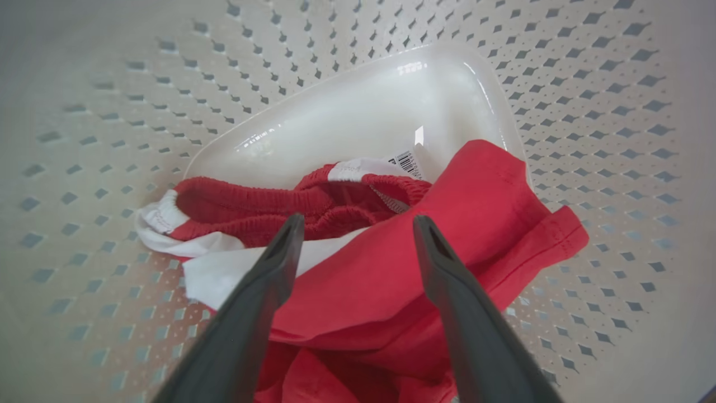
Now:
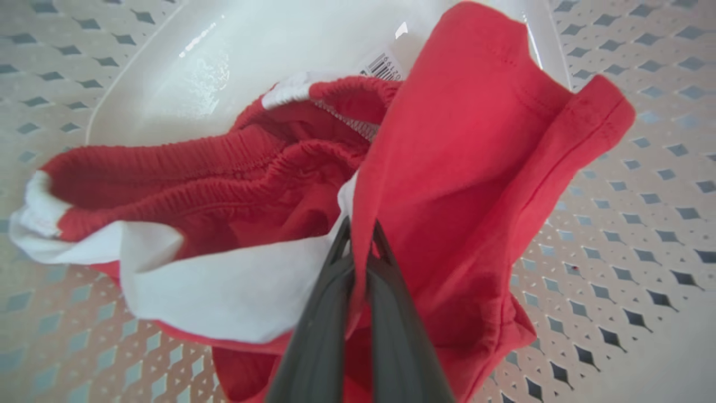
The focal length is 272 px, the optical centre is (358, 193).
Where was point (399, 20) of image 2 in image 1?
[420, 123]
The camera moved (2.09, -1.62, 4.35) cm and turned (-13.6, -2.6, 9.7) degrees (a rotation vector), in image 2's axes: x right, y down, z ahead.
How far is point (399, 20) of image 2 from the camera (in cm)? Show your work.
Match in image 1: (420, 123)
Lens distortion: small
Without the rotation = (420, 123) rotated by (13.6, 2.6, -9.7) degrees = (420, 35)
Parallax in x = 420 - 399 = 21 px
Pixels from centre = 420 - 358 = 62 px
Depth = (focal length × move right - pixels from centre × move ahead) / parallax = (272 × 2.09 - 62 × 4.35) / 21 = (568.48 - 269.7) / 21 = 298.78 / 21 = 14.2 cm
